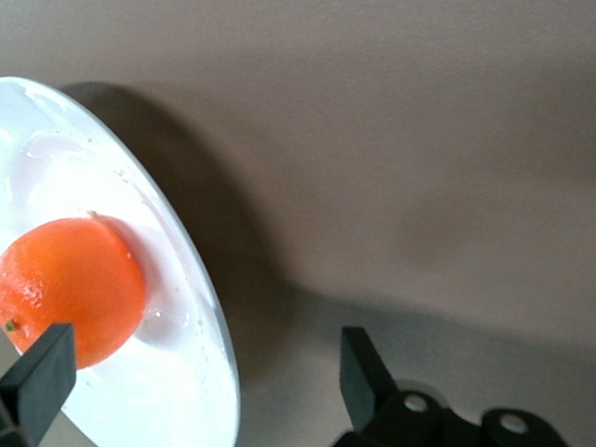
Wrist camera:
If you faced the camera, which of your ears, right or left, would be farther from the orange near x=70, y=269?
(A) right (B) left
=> B
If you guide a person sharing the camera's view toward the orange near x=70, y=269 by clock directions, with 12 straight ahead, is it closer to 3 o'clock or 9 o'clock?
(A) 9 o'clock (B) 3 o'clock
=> A
